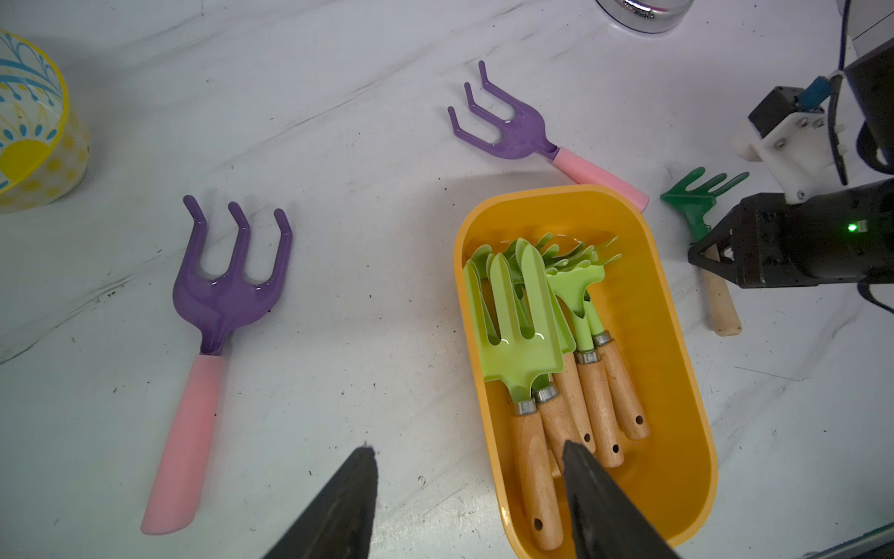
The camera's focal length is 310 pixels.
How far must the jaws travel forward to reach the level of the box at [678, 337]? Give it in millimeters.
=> Roughly 123 millimeters ahead of the tips.
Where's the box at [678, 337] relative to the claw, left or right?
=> Right for the box at [678, 337].
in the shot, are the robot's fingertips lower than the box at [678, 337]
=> Yes.
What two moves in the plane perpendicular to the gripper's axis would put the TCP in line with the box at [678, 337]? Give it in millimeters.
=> Go 162 millimeters to the right and 51 millimeters down.
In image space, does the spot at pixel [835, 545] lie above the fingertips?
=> No.
